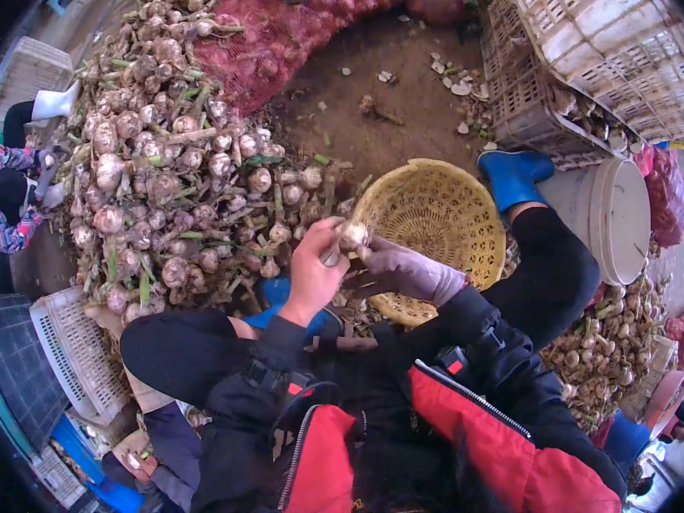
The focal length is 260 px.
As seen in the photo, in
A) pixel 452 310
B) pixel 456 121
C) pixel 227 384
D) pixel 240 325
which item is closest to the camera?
pixel 227 384

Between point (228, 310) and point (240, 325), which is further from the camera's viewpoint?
point (228, 310)

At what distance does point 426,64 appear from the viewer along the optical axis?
572mm

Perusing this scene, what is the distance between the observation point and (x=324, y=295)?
1.090 ft

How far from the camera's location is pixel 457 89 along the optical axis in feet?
1.889

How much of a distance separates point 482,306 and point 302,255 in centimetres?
24.1

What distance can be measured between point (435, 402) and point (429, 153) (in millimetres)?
598

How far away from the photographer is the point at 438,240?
624 millimetres

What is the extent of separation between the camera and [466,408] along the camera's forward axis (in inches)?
7.08

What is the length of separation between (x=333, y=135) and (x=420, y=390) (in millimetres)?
595

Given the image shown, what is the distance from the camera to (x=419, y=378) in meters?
0.249

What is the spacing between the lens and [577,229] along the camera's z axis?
39.5 centimetres

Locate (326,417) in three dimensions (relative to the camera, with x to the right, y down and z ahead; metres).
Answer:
(-0.015, 0.149, 0.210)

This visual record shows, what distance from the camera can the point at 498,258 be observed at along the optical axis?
20.00 inches

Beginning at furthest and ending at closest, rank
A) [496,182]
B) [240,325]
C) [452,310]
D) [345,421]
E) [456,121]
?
[456,121] → [496,182] → [240,325] → [452,310] → [345,421]

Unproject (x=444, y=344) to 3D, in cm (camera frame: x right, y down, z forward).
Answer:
(14.3, 12.6, 33.5)

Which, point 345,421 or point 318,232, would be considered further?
point 318,232

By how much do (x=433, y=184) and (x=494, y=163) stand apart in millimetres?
168

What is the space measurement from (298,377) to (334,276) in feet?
0.445

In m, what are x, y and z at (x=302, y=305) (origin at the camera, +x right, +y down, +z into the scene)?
(-0.050, 0.062, 0.325)

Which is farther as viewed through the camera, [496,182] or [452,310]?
[496,182]

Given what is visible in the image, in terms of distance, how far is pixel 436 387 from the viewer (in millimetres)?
223

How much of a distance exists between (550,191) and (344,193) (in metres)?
0.549
